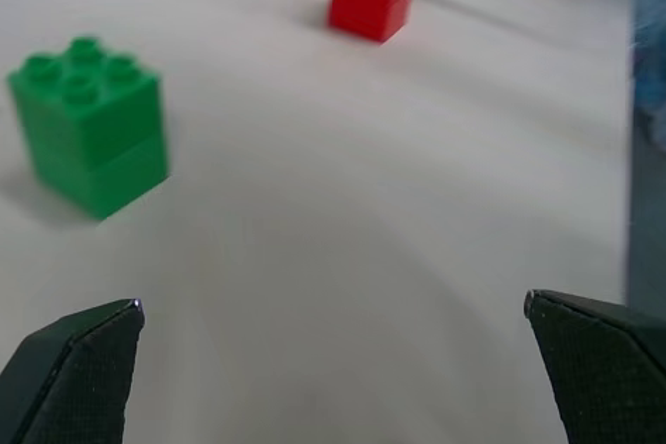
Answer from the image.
- distance camera to the green cube: 16.2 cm
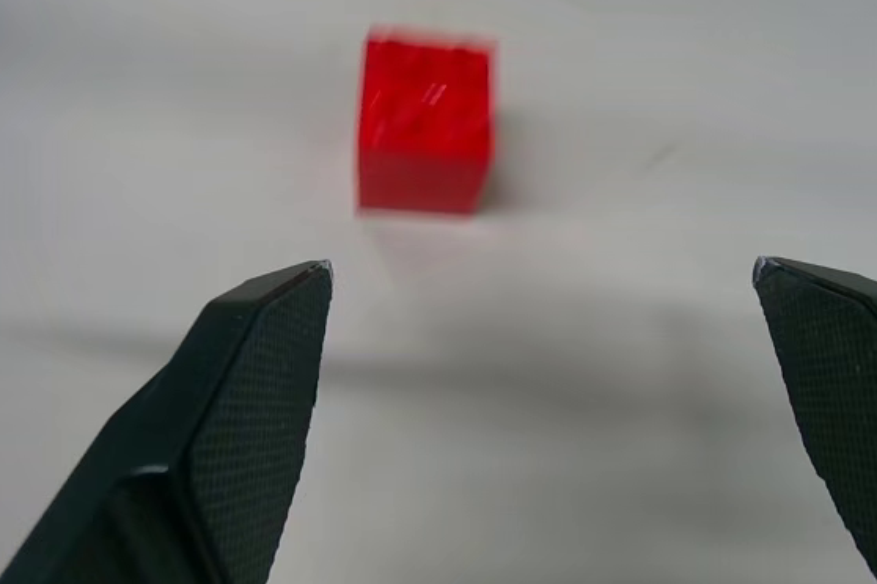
- distance camera to the red cube: 14.1 cm
